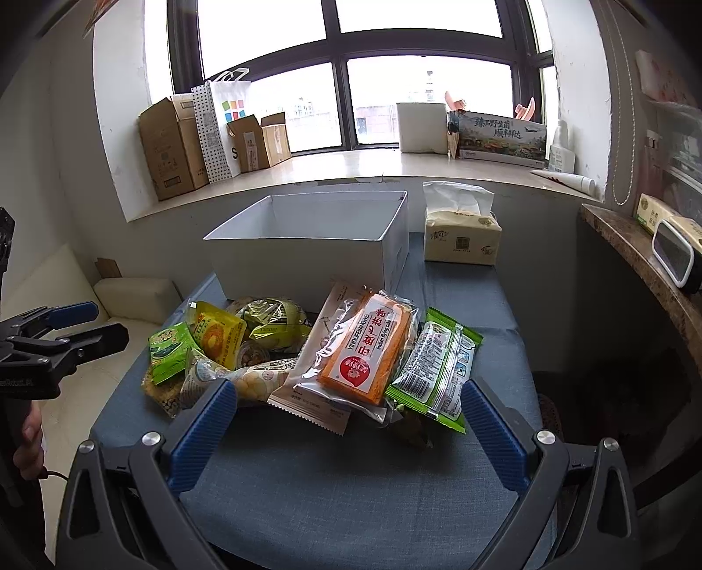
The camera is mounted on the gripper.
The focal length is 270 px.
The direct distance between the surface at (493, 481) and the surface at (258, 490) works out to 21.7 centimeters.
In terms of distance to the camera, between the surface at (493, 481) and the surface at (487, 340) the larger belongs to the surface at (487, 340).
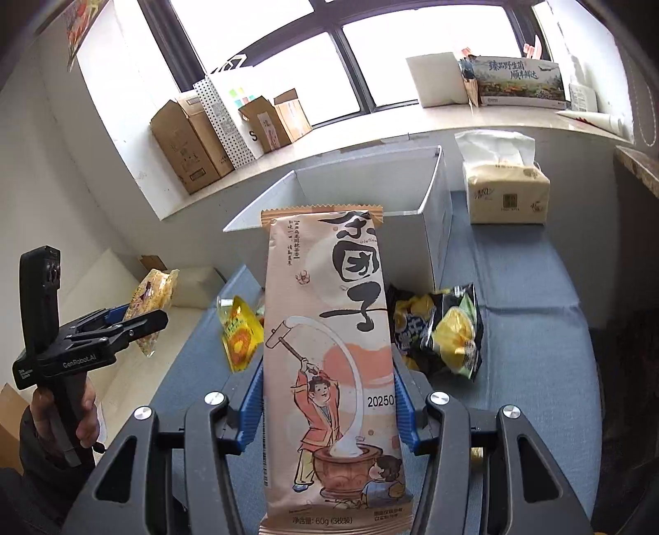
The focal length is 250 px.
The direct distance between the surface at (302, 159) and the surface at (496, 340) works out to 49.2 centimeters.
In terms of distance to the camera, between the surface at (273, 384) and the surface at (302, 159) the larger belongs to the surface at (302, 159).
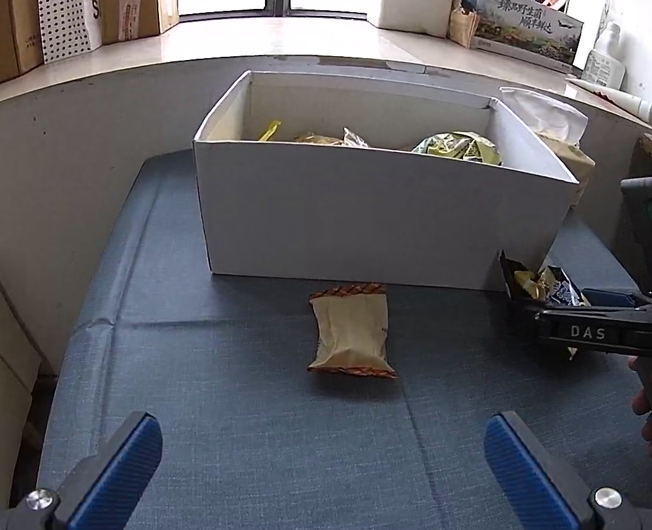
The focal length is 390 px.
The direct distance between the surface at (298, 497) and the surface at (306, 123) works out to 38.3 centimeters.
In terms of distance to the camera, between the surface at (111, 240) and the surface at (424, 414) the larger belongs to the surface at (111, 240).
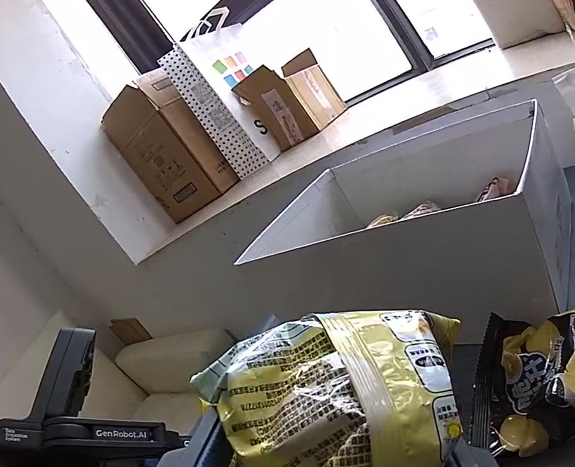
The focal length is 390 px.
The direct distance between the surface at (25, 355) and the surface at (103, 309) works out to 34.6 centimeters.
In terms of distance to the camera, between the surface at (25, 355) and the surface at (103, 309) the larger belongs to the surface at (103, 309).
